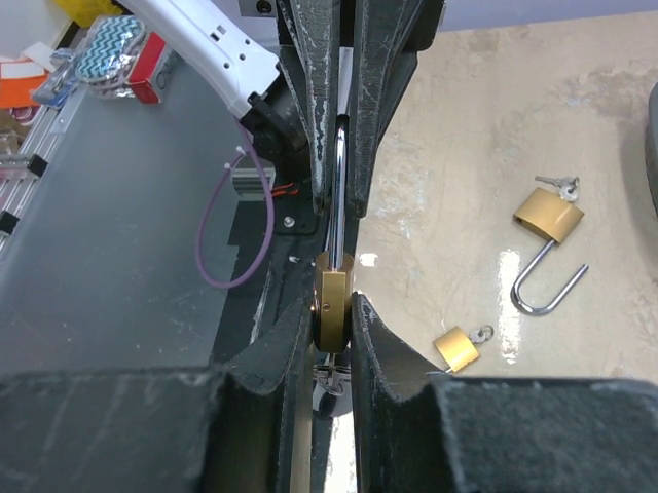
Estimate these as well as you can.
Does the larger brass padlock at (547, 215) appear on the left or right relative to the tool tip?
Right
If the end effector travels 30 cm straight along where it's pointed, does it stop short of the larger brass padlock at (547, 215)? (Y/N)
N
